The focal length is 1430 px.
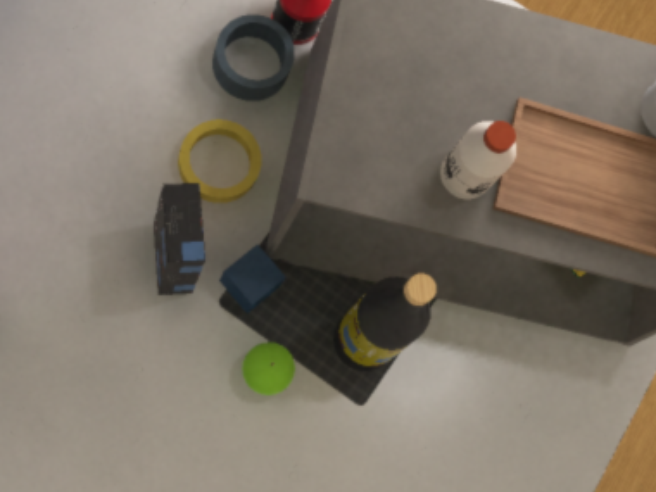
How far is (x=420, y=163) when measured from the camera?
1.53 m

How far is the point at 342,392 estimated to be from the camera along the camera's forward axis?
5.663 ft

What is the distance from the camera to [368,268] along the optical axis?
176.0 centimetres

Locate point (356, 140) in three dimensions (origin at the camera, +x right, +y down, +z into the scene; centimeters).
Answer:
(3.0, -11.2, 152.2)

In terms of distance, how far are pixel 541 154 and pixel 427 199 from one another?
14.1cm

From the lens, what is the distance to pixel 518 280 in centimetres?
179.1

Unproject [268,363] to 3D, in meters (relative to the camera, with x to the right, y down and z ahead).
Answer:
(-0.069, 0.136, 1.661)

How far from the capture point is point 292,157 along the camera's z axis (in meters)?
1.68

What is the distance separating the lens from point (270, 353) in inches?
65.63

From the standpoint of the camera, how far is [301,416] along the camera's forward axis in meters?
1.71

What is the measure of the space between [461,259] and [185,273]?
14.54 inches

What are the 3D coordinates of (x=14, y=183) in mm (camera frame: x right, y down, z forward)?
(-374, -74, 1719)

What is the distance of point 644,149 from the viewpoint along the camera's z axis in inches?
62.04

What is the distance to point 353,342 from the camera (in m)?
1.65
